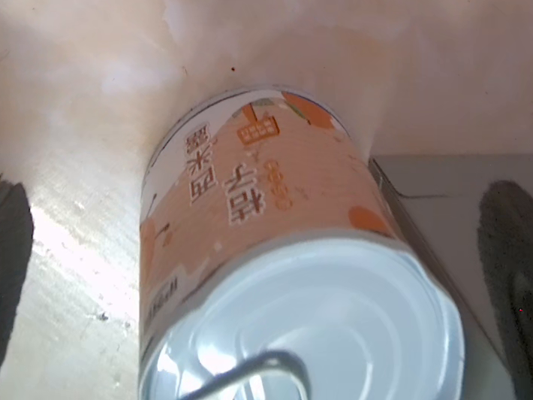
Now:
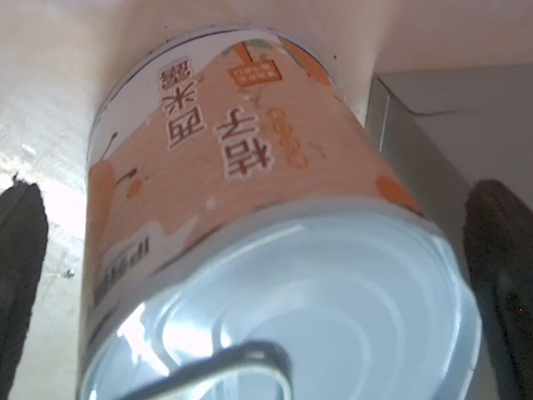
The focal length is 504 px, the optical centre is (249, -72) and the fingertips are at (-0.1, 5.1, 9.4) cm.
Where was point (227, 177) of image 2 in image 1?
[230, 223]
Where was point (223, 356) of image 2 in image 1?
[245, 364]
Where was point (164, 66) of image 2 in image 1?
[189, 132]
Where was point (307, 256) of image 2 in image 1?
[303, 280]
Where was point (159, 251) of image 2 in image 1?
[183, 287]
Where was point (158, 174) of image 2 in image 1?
[183, 226]
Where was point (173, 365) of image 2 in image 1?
[207, 377]
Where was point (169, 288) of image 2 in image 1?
[189, 315]
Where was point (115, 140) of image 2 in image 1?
[155, 200]
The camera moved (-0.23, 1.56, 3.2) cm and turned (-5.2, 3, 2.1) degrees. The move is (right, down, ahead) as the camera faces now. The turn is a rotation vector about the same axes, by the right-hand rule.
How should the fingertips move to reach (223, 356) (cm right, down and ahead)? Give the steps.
Match in image 1: (245, 364)
Lens distortion: small, but non-square pixels can throw off triangulation
Estimated depth ≈ 8.1 cm
Right of the camera ≈ -0.4 cm
Down from the camera ≈ 6.4 cm
Offset = (right, down, depth) - fingertips = (-0.4, 6.4, 8.1) - (-0.1, 5.1, 9.4) = (-0.3, 1.3, -1.3) cm
Between the fingers? yes
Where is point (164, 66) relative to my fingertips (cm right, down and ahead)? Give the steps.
Match in image 1: (189, 132)
Lens distortion: small, but non-square pixels can throw off triangulation
Estimated depth ≈ 12.4 cm
Right of the camera ≈ -2.1 cm
Down from the camera ≈ 3.2 cm
Offset = (right, down, depth) - fingertips = (-2.1, 3.2, 12.4) - (-0.1, 5.1, 9.4) = (-2.0, -1.9, 3.0) cm
Between the fingers? no
